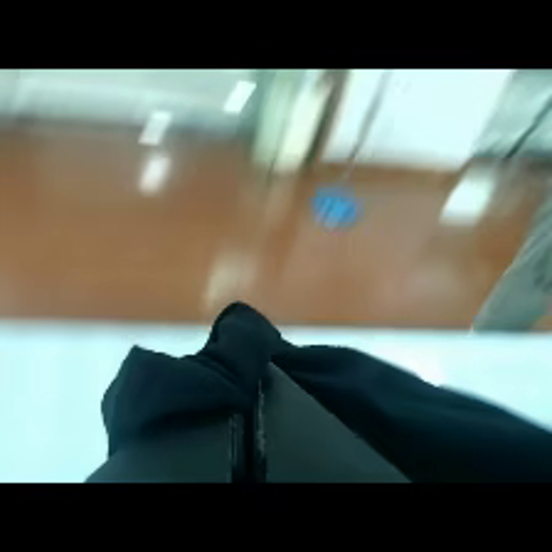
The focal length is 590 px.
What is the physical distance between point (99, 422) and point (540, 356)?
75.4 centimetres

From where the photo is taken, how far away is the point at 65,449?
68.6 cm

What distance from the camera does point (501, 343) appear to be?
103.0 centimetres

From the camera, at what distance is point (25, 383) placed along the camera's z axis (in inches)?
29.02

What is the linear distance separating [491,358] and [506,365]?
0.086ft

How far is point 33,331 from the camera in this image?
2.627 feet

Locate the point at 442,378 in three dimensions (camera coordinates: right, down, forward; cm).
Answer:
(29.0, 14.6, 92.9)

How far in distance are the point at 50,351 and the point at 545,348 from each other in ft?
2.724

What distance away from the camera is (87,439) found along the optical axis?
703mm

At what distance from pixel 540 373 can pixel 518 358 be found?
0.135ft

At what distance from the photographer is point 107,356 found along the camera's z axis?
801 mm

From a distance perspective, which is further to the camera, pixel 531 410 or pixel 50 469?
pixel 531 410

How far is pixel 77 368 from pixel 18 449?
0.134 metres

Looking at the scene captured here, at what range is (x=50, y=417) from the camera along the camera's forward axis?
712mm

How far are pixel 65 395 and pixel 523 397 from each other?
69.5 cm

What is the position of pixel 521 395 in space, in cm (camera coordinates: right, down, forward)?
(42.0, 17.5, 94.3)

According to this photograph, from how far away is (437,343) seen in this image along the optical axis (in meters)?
0.990

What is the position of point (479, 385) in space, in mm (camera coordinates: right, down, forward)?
(351, 159, 937)

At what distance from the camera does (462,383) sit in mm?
932
